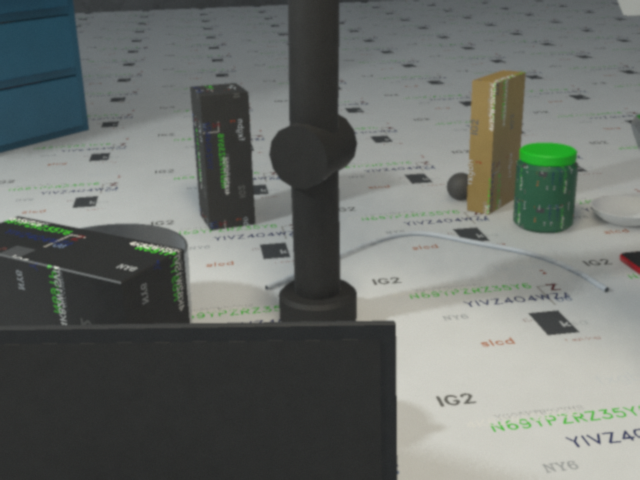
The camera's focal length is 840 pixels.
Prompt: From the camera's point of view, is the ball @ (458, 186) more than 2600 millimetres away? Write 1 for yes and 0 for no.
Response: 0

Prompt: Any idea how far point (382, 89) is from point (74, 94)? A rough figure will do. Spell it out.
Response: Seven hundred seventy millimetres.

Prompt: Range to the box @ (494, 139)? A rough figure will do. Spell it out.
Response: One thousand one hundred seventy-three millimetres.

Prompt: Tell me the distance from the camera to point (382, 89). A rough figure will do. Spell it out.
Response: Two thousand ninety-four millimetres.

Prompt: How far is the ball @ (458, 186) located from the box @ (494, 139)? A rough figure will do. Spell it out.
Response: One hundred four millimetres.

